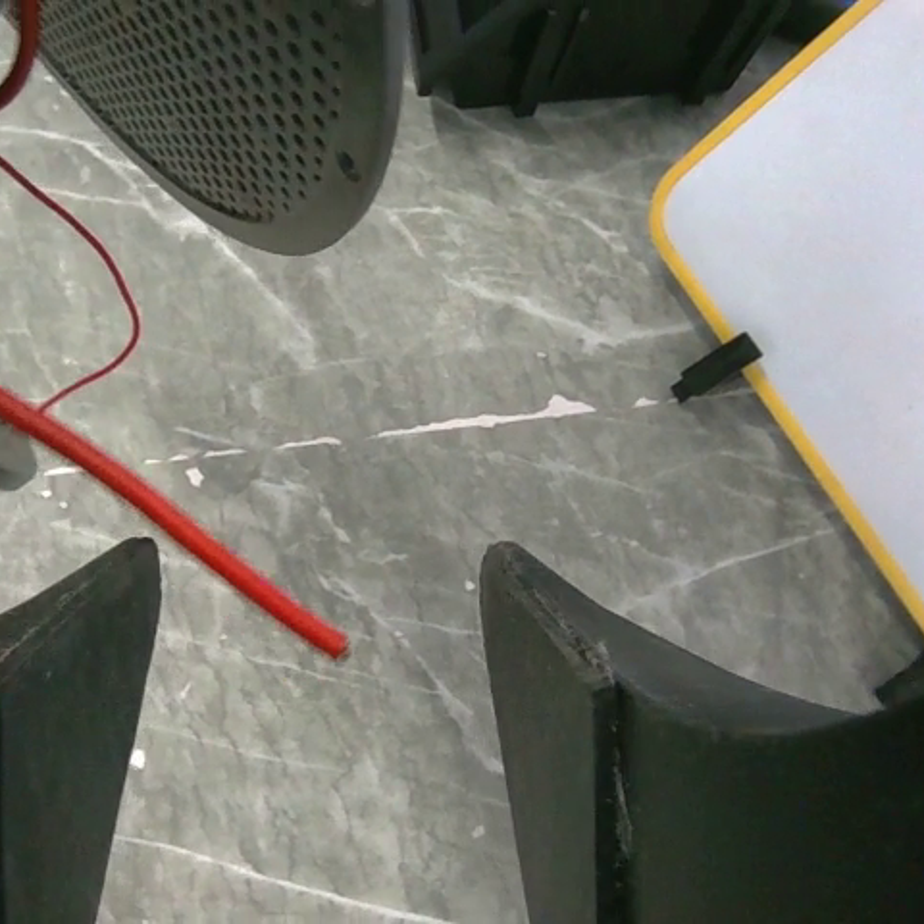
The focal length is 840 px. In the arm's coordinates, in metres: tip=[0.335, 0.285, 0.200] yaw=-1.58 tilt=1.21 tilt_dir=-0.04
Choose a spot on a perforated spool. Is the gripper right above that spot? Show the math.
Perforated spool: pixel (237, 91)
Going straight down, the gripper lands at: (300, 668)
Offset right in the picture ≈ -0.016 m
Offset up in the picture ≈ 0.066 m
Picture right, in the arm's axes = (cos(yaw), sin(yaw)) = (cos(-1.58), sin(-1.58)) = (-0.009, -1.000)
Picture up, in the arm's axes = (-sin(yaw), cos(yaw)) = (1.000, -0.009)
Move = offset right * picture right + offset up * picture up = -0.016 * (-0.009, -1.000) + 0.066 * (1.000, -0.009) = (0.066, 0.015) m
Goal = tip + move = (0.335, 0.285) + (0.066, 0.015) = (0.401, 0.300) m
Length of the move = sqrt(0.066^2 + 0.015^2) = 0.068 m
Lined up (within 0.02 m)? 0.068 >= 0.02, so no
